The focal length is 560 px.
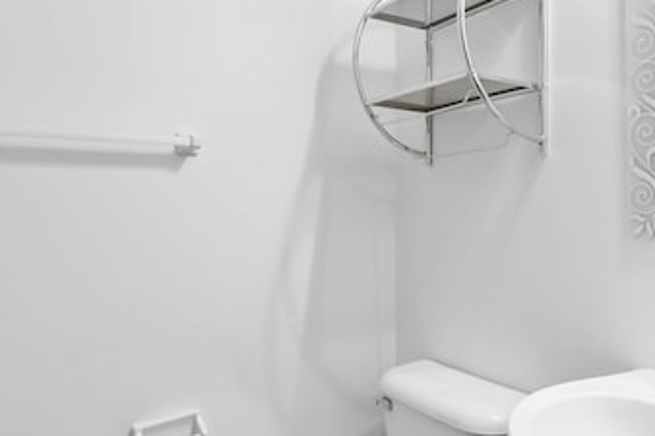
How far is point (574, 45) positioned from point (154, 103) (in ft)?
3.07

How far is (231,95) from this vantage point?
57.6 inches

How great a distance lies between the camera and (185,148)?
4.51 feet

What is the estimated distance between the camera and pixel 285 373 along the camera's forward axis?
4.91 feet

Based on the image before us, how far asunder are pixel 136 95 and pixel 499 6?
860mm

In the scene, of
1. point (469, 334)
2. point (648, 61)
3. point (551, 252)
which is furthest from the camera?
point (469, 334)

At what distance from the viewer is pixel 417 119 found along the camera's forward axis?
1.56m

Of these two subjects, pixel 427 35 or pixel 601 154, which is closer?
pixel 601 154

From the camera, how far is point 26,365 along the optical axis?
4.00 ft

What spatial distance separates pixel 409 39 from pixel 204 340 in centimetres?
101

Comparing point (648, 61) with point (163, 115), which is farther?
point (163, 115)

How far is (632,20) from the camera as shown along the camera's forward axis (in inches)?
39.7

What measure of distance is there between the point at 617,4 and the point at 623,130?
0.24 m

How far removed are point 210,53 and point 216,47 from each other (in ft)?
0.07

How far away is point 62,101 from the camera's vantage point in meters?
1.29

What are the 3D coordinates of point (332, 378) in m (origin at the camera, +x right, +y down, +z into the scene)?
(0.02, 0.47, 1.56)

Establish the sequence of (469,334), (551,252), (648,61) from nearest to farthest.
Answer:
(648,61)
(551,252)
(469,334)

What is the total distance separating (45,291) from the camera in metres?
1.25

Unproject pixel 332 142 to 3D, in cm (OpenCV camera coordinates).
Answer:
(2, -20, 159)

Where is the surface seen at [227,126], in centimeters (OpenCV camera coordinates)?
(-24, -22, 145)

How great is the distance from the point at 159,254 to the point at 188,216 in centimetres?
12

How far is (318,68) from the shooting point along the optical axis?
1.58m
